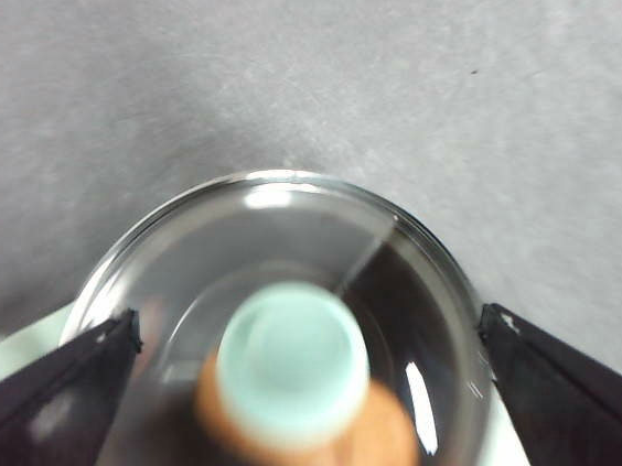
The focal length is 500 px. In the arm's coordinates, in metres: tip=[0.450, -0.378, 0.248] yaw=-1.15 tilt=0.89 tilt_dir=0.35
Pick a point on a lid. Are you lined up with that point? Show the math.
Lid: pixel (243, 234)
Where the gripper would land if lowered vertically: (306, 349)
Offset right in the picture ≈ -0.024 m
Offset up in the picture ≈ 0.058 m
Picture right, in the arm's axes = (cos(yaw), sin(yaw)) = (cos(-1.15), sin(-1.15)) = (0.408, -0.913)
Picture up, in the arm's axes = (-sin(yaw), cos(yaw)) = (0.913, 0.408)
Move = offset right × picture right + offset up × picture up = -0.024 × (0.408, -0.913) + 0.058 × (0.913, 0.408) = (0.043, 0.046) m
Target = tip + move = (0.450, -0.378) + (0.043, 0.046) = (0.493, -0.332) m
Distance to move = √(0.043² + 0.046²) = 0.063 m
Lined up (within 0.02 m)? 0.063 ≥ 0.02, so no
